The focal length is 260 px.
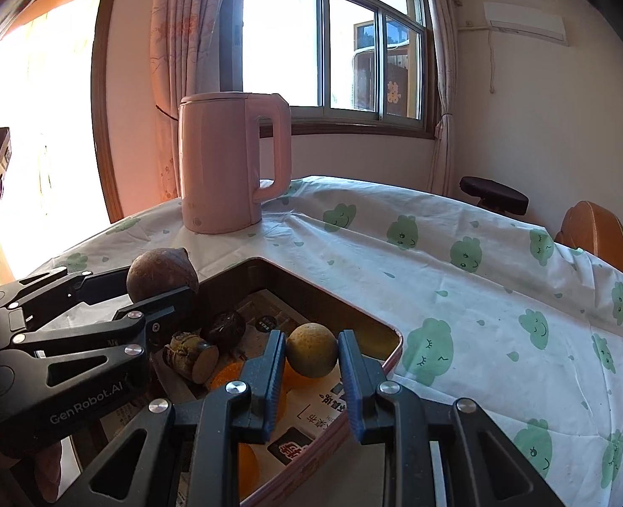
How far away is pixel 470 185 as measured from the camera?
162.1 cm

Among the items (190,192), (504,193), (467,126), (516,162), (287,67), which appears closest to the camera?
(190,192)

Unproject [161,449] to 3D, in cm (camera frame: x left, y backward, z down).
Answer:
(3.9, -4.4, 5.0)

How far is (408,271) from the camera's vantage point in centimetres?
28.3

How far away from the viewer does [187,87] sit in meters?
0.713

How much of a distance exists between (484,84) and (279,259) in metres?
2.535

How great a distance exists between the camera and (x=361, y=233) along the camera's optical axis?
0.357 m

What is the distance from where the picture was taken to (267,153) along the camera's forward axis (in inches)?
45.12

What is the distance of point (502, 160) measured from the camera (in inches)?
67.49

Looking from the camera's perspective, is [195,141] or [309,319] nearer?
[309,319]

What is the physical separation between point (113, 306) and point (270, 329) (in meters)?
0.188

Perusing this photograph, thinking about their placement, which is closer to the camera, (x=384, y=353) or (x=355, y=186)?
(x=384, y=353)

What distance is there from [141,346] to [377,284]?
224 millimetres

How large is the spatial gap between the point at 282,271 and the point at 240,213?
0.208 m

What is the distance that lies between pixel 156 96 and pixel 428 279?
3.353 ft

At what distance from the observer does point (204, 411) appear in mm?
60

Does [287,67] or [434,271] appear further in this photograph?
[287,67]

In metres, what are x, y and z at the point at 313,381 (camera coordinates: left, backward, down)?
(-0.002, -0.164, 0.088)

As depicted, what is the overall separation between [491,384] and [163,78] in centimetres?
111.5

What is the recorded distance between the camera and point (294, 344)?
11.2 centimetres

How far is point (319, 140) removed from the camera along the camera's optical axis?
1.288 m

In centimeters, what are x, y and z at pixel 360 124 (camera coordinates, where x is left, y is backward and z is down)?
(-29.8, -142.8, -79.5)

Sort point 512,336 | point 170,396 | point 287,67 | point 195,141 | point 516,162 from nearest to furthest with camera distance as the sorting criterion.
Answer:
1. point 170,396
2. point 512,336
3. point 195,141
4. point 287,67
5. point 516,162
